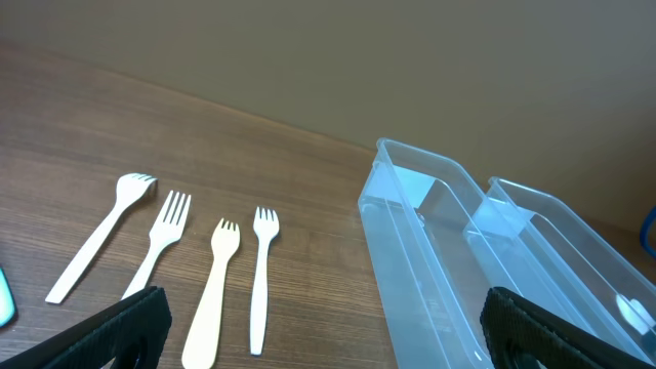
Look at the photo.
Relative to the camera, the surface at (x=460, y=62) sits at a depth of 57 centimetres.
Given the surface at (x=563, y=28) and the surface at (x=19, y=158), the farther one from the lens is the surface at (x=563, y=28).
Between the surface at (x=601, y=191) and the surface at (x=230, y=23), the lens is nearest to the surface at (x=230, y=23).
